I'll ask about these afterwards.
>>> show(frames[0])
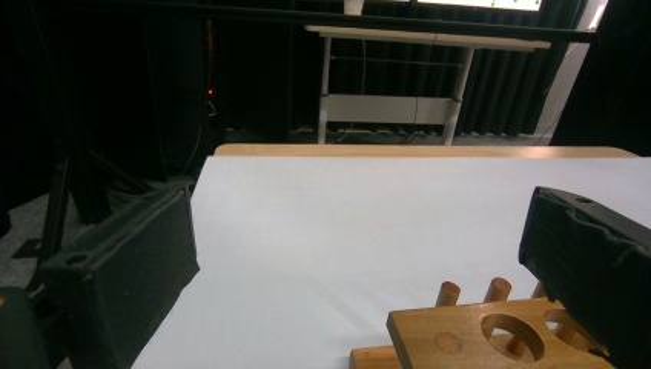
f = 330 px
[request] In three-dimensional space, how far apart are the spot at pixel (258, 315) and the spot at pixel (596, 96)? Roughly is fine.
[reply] 1.65m
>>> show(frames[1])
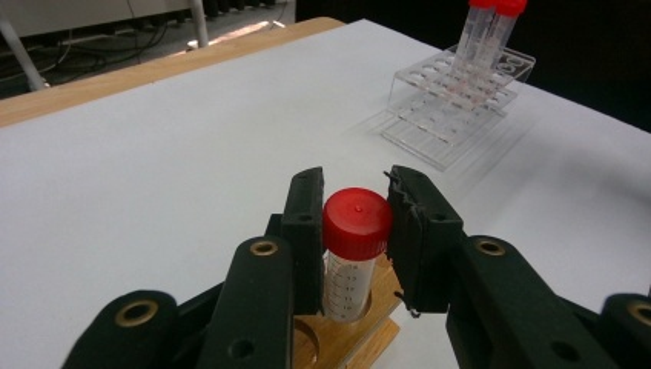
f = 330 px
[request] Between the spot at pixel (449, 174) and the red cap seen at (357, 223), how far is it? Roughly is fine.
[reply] 0.26m
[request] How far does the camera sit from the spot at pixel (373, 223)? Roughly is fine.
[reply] 0.09m
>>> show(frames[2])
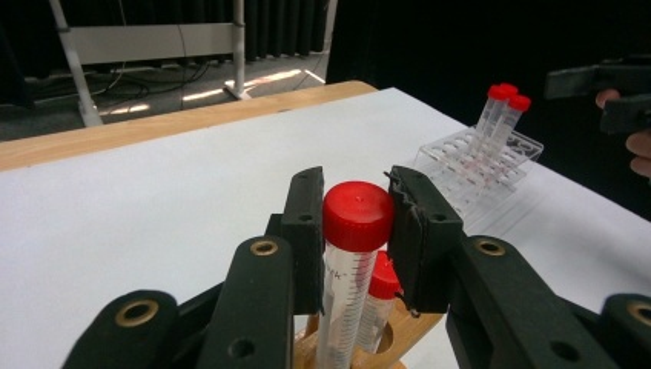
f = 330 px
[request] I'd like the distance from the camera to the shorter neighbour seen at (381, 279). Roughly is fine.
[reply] 0.14m
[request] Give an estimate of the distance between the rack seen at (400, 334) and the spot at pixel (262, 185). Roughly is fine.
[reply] 0.25m
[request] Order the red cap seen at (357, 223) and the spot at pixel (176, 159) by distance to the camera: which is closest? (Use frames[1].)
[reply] the red cap seen at (357, 223)
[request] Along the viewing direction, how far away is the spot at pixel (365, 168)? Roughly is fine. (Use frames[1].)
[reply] 0.32m
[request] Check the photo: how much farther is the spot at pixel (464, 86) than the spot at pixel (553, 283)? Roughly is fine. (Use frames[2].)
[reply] 0.84m
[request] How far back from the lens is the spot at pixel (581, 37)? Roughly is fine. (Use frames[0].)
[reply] 1.24m
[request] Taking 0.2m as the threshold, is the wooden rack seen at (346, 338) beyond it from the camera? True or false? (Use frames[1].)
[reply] false
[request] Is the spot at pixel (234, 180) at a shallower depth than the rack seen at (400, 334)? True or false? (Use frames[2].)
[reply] false
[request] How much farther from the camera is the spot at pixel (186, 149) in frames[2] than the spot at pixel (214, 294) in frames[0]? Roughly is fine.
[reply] 0.17m
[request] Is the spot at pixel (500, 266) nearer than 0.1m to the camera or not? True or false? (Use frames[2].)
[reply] true
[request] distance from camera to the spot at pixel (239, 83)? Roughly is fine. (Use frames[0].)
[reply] 1.92m
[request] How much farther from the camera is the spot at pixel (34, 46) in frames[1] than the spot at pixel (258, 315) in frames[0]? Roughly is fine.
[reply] 1.40m
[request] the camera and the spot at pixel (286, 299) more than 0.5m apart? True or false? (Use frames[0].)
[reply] false
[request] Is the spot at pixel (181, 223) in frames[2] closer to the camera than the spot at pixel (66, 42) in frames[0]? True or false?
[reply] true
